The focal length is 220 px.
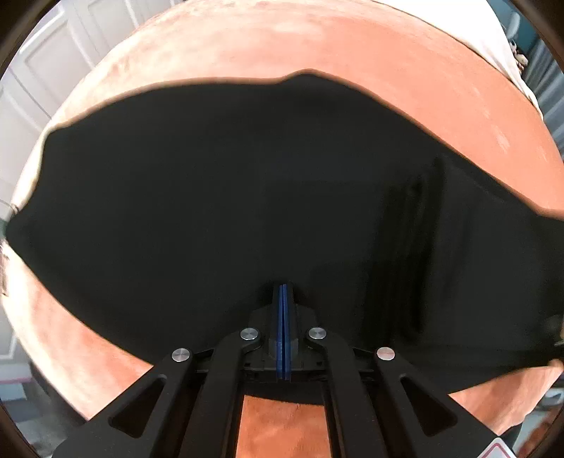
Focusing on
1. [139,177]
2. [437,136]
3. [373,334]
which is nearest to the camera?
[373,334]

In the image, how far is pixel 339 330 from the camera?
11.7 centimetres

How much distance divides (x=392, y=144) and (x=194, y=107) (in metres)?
0.170

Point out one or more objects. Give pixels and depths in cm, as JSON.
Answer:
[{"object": "black pants", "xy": [219, 197], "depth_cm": 13.6}]

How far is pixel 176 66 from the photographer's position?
0.185m

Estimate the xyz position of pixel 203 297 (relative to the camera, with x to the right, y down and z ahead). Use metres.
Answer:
(-0.047, 0.036, 0.120)

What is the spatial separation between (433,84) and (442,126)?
0.342ft

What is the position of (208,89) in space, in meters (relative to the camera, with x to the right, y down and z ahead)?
(-0.068, -0.133, 0.157)

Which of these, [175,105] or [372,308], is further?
[175,105]

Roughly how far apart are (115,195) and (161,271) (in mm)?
80

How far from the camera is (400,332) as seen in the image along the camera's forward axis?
11.6cm

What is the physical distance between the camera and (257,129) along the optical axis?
0.490ft

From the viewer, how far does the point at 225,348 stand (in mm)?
69

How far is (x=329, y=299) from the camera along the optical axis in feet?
0.401

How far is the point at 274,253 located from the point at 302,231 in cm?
2.1

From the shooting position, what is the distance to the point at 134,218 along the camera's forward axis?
131 millimetres

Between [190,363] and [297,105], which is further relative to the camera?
[297,105]

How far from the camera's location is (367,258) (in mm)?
129
